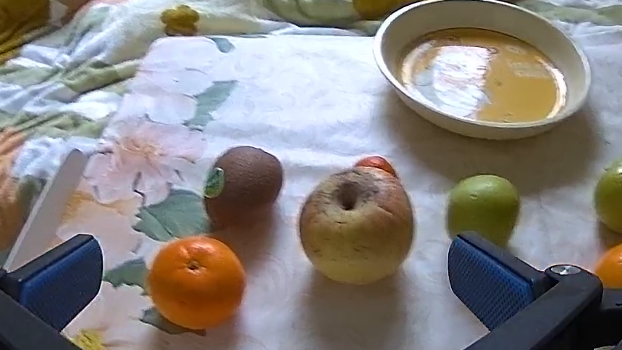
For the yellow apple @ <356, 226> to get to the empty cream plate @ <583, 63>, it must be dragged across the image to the right.
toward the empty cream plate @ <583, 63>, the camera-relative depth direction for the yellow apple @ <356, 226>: farther
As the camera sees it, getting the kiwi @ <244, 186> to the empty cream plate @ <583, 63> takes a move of 29.2 centimetres right, 9.2 centimetres up and 7.4 centimetres forward.
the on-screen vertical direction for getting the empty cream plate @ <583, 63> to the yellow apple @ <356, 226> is down
